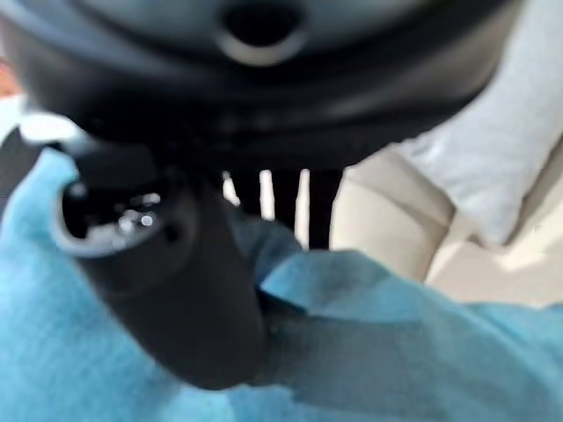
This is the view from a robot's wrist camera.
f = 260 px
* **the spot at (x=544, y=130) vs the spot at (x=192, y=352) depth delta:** 15.4cm
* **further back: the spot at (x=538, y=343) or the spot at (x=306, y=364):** The spot at (x=538, y=343)
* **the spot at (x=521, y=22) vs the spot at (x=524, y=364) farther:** The spot at (x=521, y=22)
